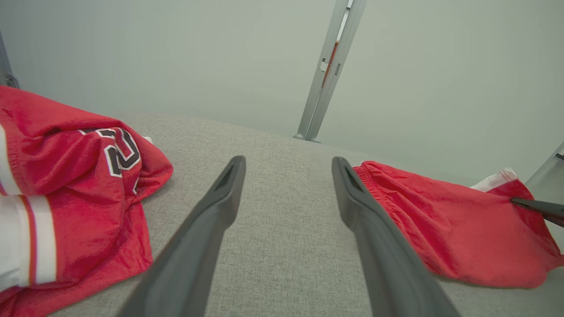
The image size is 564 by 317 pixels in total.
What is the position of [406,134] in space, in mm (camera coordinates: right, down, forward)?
(452, -62, 770)

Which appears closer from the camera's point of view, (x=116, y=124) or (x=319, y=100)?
(x=116, y=124)

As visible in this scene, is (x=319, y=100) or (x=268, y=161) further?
(x=319, y=100)

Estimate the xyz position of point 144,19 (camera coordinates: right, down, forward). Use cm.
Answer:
(-39.2, -38.0, 59.9)

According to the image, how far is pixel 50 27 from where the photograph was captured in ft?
1.979

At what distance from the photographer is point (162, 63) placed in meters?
0.660

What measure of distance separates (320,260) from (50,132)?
10.37 inches

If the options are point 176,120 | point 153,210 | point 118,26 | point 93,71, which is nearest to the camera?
point 153,210

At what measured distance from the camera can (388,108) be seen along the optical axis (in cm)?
72.3

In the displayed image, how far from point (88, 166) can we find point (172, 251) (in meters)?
0.169

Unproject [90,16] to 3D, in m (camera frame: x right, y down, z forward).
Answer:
(-0.555, -0.394, 0.592)

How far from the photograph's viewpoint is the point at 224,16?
596 mm

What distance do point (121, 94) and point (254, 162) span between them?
659 mm

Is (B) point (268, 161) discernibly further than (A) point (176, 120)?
No

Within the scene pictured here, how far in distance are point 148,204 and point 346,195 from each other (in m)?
0.223

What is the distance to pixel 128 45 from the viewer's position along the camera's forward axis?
63.4cm

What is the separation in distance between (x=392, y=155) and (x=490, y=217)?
1.703ft

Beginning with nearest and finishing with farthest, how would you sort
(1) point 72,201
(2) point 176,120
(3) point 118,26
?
1. (1) point 72,201
2. (2) point 176,120
3. (3) point 118,26

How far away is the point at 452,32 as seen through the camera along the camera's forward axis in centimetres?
60.4

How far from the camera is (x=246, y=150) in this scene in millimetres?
353

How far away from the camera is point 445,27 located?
598mm

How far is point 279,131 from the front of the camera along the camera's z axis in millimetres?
771

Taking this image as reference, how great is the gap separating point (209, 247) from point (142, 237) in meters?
0.173
